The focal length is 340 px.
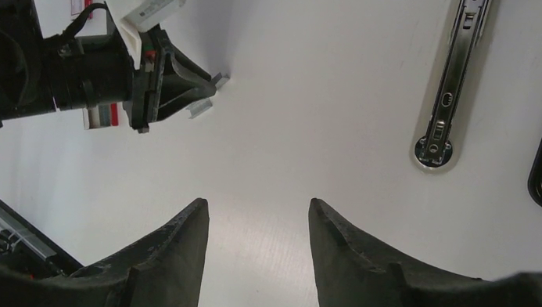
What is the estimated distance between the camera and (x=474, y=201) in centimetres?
27.3

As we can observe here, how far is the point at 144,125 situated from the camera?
0.316 metres

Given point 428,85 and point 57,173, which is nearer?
point 428,85

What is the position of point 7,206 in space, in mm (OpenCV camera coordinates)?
(-546, 109, 669)

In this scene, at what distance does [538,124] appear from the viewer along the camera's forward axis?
0.250 m

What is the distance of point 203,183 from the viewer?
1.336 ft

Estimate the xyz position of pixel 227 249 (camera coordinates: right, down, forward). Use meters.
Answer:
(-0.052, 0.115, 0.396)

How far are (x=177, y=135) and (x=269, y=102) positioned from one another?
0.136 m

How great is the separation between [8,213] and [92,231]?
11.50 inches

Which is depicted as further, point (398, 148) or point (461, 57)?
point (398, 148)

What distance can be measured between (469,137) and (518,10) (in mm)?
96

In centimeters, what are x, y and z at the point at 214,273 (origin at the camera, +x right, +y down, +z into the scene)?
(-7.0, 14.9, 40.9)

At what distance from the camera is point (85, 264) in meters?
0.545

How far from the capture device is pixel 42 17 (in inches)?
21.62

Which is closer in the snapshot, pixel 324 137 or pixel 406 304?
pixel 406 304

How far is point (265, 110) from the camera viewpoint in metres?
0.359

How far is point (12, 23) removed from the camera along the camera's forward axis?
0.622ft

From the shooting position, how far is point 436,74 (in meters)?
0.280

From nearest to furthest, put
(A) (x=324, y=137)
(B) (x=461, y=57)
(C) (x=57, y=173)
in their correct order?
(B) (x=461, y=57) → (A) (x=324, y=137) → (C) (x=57, y=173)

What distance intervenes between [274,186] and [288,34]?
0.156m

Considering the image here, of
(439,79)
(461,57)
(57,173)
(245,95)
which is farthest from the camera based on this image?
(57,173)

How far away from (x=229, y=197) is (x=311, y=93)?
0.152 meters

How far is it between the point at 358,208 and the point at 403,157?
0.204 ft
